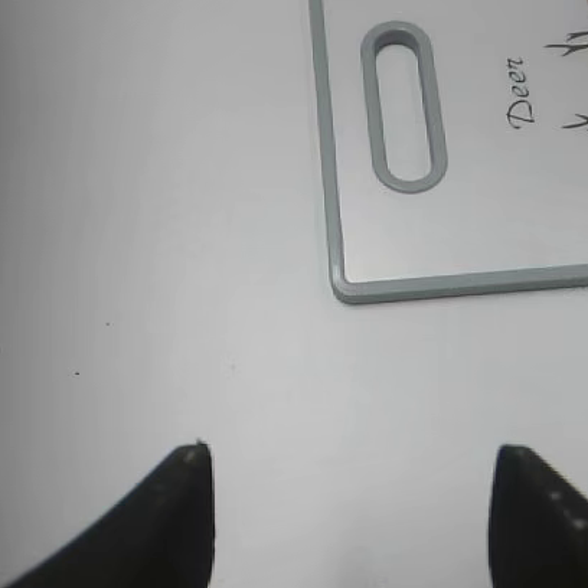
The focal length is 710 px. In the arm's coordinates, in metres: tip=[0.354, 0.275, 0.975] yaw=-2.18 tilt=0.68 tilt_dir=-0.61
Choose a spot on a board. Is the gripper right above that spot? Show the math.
Board: pixel (477, 231)
Where the gripper would land: (341, 533)
Gap right in the picture ~ 0.069 m
Gap up in the picture ~ 0.152 m
Picture right, in the arm's axes = (cos(yaw), sin(yaw)) = (cos(-2.18), sin(-2.18)) = (-0.572, -0.820)
Picture up, in the arm's axes = (-sin(yaw), cos(yaw)) = (0.820, -0.572)
Move = gap right * picture right + gap up * picture up = 0.069 * (-0.572, -0.820) + 0.152 * (0.820, -0.572) = (0.085, -0.144) m
Goal = tip + move = (0.354, 0.275) + (0.085, -0.144) = (0.439, 0.131) m
Length of the move = sqrt(0.085**2 + (-0.144)**2) = 0.167 m
Lined up (within 0.02 m)? 0.167 >= 0.02, so no
